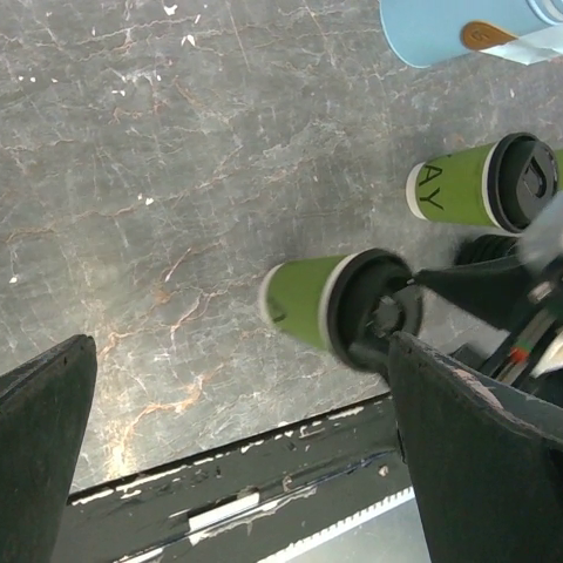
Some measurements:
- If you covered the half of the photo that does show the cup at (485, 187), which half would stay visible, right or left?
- left
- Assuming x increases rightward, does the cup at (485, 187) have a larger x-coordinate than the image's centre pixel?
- yes
